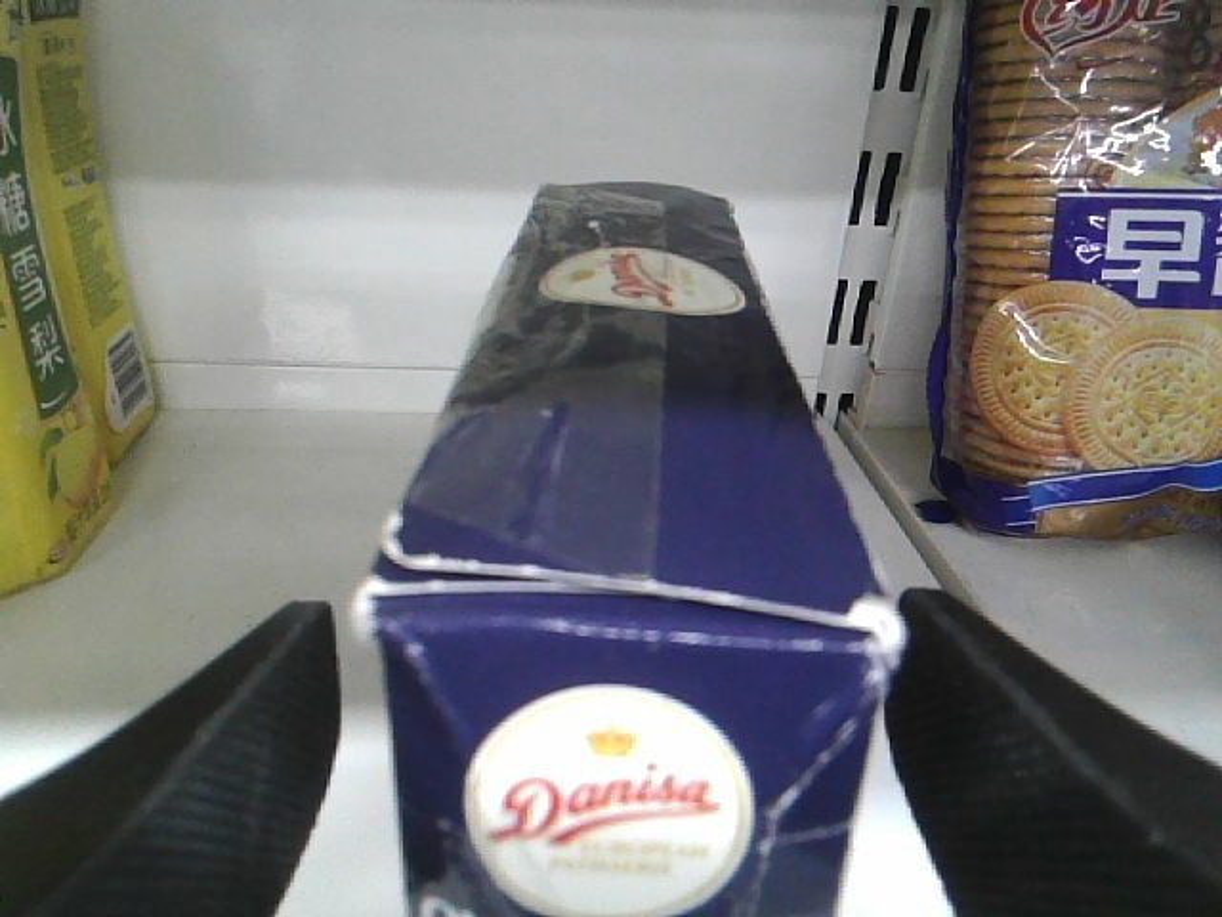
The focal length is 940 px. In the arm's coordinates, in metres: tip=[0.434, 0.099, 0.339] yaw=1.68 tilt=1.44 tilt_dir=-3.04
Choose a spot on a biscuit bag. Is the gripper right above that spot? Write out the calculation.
Biscuit bag: pixel (1075, 373)
Spot straight below the gripper: (610, 668)
Error right in the image ≈ 0.143 m
Error up in the image ≈ 0.167 m
Image right, in the arm's axes = (cos(yaw), sin(yaw)) = (cos(1.68), sin(1.68)) = (-0.109, 0.994)
Image up, in the arm's axes = (-sin(yaw), cos(yaw)) = (-0.994, -0.109)
Move = error right × image right + error up × image up = 0.143 × (-0.109, 0.994) + 0.167 × (-0.994, -0.109) = (-0.182, 0.124) m
Target = tip + move = (0.434, 0.099) + (-0.182, 0.124) = (0.252, 0.223) m
Length of the move = √((-0.182)² + 0.124²) = 0.220 m
Lined up (within 0.02 m)? 0.220 ≥ 0.02, so no
